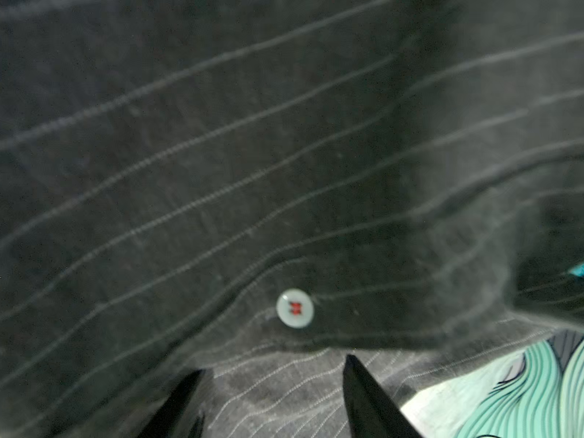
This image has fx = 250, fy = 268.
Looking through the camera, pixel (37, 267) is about 0.049 m away.
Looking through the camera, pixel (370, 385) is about 0.075 m away.
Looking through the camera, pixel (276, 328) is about 0.087 m away.
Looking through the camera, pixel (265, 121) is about 0.061 m away.
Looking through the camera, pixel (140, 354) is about 0.065 m away.
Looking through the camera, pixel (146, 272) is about 0.062 m away.
